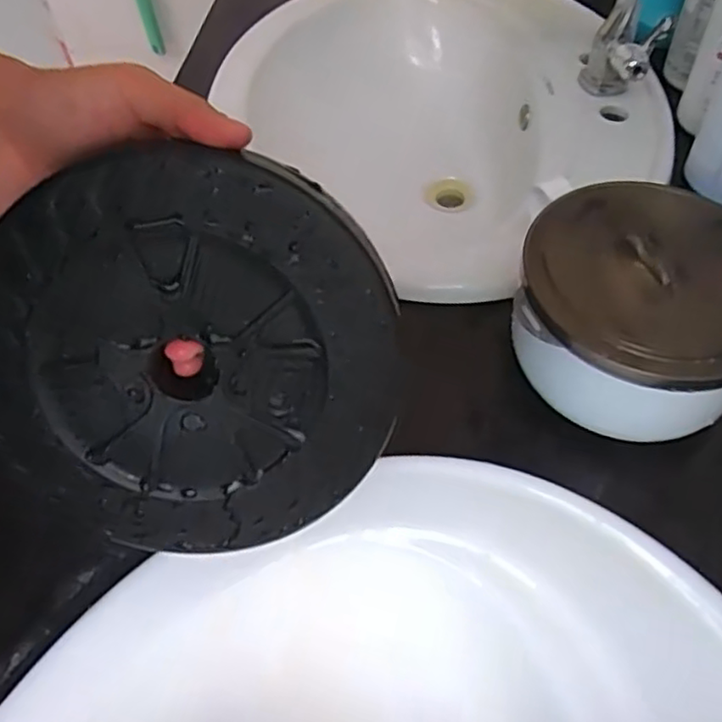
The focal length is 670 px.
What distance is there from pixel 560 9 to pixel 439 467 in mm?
591

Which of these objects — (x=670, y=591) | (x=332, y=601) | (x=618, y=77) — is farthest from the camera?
(x=618, y=77)

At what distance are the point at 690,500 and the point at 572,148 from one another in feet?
1.290

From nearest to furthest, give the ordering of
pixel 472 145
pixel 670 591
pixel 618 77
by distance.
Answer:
1. pixel 670 591
2. pixel 618 77
3. pixel 472 145

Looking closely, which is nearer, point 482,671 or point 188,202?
point 188,202

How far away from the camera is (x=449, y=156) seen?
0.776 meters

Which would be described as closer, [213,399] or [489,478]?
[213,399]

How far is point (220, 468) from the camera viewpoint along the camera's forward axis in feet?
1.029

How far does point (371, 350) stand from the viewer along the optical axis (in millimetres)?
289

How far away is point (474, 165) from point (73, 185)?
1.855ft

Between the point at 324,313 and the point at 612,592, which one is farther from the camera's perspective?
the point at 612,592

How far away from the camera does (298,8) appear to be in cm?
80.6

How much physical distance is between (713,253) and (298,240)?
26.4 centimetres

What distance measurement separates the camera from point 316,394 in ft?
0.975

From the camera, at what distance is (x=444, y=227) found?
753 mm

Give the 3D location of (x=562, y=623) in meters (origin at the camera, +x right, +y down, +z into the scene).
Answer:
(0.106, 0.136, 0.363)

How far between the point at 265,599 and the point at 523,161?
1.704ft

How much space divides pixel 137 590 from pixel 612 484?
286 millimetres

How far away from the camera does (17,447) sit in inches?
12.17

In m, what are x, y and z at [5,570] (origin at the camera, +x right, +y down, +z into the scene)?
(-0.193, 0.113, 0.397)

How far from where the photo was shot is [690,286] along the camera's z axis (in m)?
0.375

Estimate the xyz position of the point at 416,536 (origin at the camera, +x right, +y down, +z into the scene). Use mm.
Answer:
(33, 99, 396)

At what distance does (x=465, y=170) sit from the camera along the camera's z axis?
764 millimetres
